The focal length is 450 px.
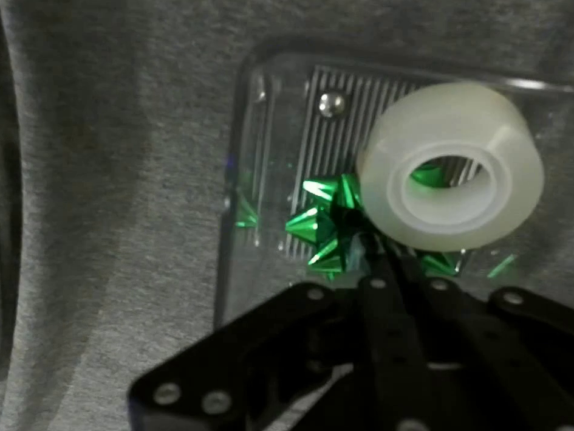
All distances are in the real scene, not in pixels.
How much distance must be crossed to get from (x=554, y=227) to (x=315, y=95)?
0.380 ft

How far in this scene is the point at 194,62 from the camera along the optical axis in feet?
0.548

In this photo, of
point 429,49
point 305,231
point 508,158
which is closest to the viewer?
point 508,158

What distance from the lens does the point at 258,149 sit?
0.179 metres

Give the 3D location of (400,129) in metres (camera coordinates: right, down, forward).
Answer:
(0.036, -0.027, 0.140)

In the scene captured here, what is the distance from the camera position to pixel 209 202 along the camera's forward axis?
0.626ft

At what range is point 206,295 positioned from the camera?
0.210 meters

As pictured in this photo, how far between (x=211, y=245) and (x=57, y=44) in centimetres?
9.5

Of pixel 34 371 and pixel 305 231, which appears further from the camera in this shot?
pixel 34 371

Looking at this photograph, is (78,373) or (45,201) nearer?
(45,201)

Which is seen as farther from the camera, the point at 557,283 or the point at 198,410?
the point at 557,283

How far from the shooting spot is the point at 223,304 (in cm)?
21.2

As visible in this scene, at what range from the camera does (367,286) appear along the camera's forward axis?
0.126 m

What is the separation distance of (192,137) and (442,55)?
0.099m

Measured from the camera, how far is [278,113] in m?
0.172

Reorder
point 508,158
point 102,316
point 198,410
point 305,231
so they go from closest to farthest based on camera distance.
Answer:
1. point 198,410
2. point 508,158
3. point 305,231
4. point 102,316

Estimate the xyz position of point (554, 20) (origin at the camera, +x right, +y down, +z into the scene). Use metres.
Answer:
(0.094, -0.068, 0.154)

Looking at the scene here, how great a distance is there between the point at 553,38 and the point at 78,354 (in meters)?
0.252

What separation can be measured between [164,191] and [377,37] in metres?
0.104

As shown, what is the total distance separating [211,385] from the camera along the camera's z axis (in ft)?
0.288

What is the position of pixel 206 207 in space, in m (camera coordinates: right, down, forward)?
(-0.034, -0.003, 0.192)

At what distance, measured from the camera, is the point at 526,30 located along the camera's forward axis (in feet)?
0.510

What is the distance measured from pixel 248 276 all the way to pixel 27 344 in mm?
105
